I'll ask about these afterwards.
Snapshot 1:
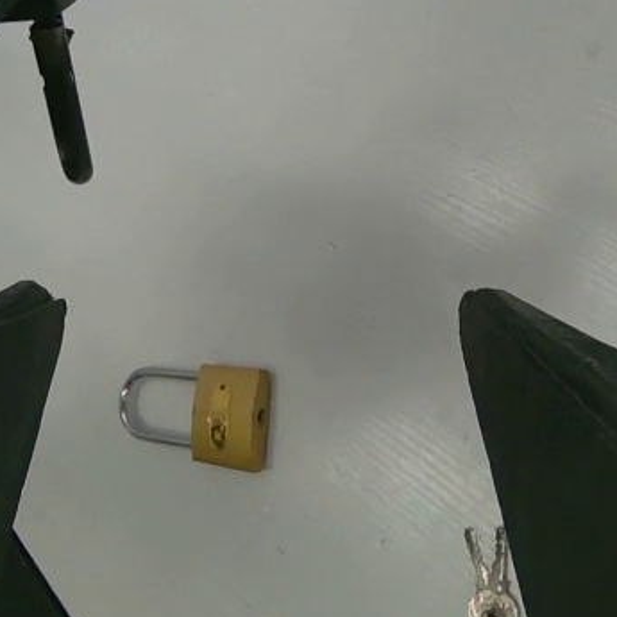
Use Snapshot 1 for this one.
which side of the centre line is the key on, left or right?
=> Right.
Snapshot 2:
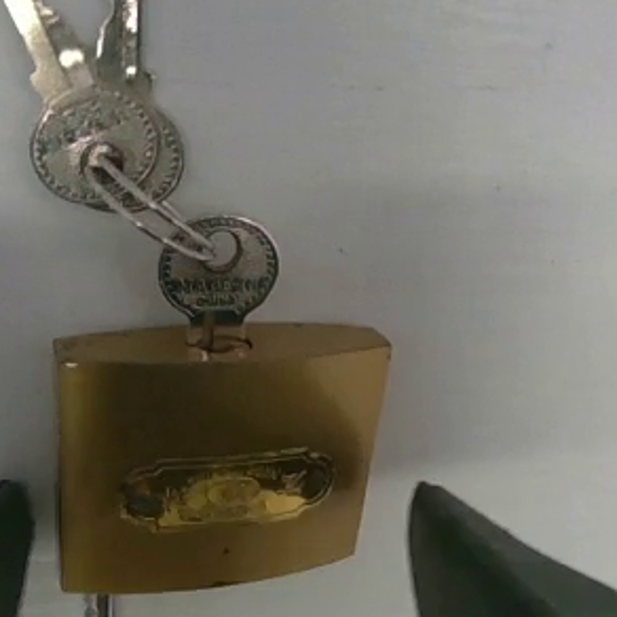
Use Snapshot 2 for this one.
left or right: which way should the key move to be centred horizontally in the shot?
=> Right.
